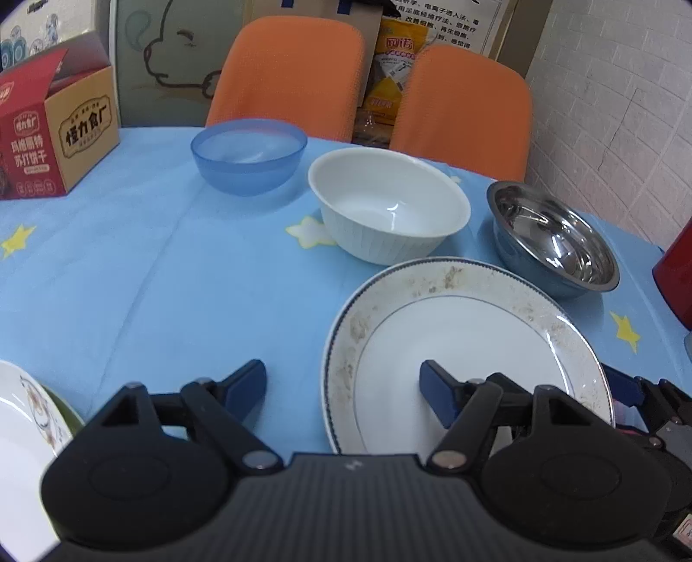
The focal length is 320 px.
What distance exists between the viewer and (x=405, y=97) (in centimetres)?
67.5

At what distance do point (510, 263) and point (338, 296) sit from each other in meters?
0.143

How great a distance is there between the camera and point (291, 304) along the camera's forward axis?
7.44 inches

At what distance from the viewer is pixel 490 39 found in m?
0.859

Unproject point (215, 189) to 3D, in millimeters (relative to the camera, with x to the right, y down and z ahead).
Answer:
(-123, -84, 252)

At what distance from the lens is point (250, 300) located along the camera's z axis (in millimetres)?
185

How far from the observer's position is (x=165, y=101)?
1093mm

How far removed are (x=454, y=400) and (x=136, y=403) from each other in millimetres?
106

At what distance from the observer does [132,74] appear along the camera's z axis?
3.142ft

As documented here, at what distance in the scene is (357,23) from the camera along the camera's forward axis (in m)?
0.740

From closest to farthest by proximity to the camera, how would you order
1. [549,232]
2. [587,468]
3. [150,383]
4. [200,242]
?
[587,468], [150,383], [200,242], [549,232]

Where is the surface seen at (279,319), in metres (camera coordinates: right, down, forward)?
(-0.045, 0.019, 0.180)

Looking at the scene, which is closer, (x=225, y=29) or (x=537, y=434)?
(x=537, y=434)

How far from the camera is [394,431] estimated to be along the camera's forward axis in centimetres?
14.8

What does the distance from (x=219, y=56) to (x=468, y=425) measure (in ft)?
4.749

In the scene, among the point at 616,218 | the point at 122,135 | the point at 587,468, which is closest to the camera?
the point at 587,468

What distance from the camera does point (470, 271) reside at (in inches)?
7.83

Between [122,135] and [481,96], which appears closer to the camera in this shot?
[122,135]

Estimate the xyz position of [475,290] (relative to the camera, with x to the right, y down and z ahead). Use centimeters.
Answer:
(7.7, 0.2, 20.1)

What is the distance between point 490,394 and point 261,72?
0.805 m

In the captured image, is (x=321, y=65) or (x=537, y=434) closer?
(x=537, y=434)

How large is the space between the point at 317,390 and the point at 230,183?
0.167 meters

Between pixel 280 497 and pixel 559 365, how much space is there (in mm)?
196
